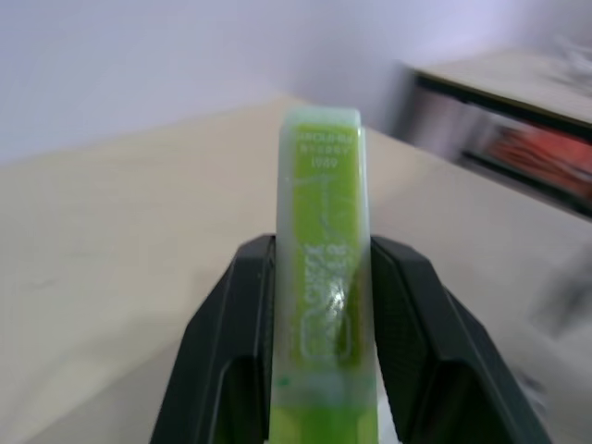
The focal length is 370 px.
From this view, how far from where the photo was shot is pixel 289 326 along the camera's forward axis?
8.4cm

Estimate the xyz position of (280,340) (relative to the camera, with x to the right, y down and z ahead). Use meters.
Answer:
(-0.003, 0.027, 0.084)

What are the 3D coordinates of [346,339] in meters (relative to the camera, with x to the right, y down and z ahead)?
(0.012, 0.027, 0.084)

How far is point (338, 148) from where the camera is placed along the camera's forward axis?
102 millimetres

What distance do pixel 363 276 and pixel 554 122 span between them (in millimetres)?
1076

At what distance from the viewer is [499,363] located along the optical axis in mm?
64

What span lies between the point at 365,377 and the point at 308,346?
0.01 m

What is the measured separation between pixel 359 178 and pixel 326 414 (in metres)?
0.06

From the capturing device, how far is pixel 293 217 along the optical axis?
9.5cm

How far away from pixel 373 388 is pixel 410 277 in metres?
0.03

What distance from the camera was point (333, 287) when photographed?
0.285 ft

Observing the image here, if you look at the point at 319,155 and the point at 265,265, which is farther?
the point at 319,155

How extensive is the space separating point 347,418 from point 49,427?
0.841ft

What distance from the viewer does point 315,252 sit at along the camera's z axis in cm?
9.0

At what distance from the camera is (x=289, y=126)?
0.344 ft

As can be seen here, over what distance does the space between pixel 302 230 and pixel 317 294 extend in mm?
17

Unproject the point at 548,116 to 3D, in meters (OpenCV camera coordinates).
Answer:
(0.643, -0.273, 0.912)

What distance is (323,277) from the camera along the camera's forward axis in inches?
3.45

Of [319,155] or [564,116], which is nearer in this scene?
[319,155]

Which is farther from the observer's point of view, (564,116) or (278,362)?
(564,116)

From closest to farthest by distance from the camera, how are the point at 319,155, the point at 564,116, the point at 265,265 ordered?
the point at 265,265 → the point at 319,155 → the point at 564,116

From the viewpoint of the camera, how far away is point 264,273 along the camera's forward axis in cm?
7.6

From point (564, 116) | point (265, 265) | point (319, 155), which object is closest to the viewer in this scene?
point (265, 265)
